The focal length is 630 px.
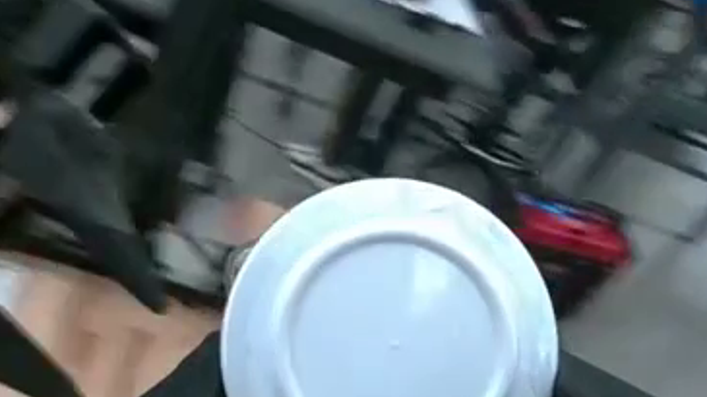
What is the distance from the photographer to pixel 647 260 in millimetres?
3005

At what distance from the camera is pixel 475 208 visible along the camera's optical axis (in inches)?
3.40

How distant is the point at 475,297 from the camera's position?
0.270 feet

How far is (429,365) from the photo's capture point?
0.260ft

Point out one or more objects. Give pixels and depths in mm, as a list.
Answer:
- white-lidded jar (390, 347): 80 mm

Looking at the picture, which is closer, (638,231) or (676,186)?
(638,231)

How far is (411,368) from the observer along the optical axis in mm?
79

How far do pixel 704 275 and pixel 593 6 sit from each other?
4.864ft

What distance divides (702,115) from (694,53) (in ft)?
1.199

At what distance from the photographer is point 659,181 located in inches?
139.65

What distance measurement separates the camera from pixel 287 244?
0.273 feet

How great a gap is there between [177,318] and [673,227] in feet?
11.076

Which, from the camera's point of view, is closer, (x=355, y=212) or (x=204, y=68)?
(x=355, y=212)

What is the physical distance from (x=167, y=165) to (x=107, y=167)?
266mm

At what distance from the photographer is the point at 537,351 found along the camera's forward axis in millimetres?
83

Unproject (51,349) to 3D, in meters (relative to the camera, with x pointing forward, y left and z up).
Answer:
(0.507, 0.255, -0.127)

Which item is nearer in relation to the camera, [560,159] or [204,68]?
[204,68]

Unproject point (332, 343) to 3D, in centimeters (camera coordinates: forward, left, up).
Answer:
(7.9, 0.3, -1.9)
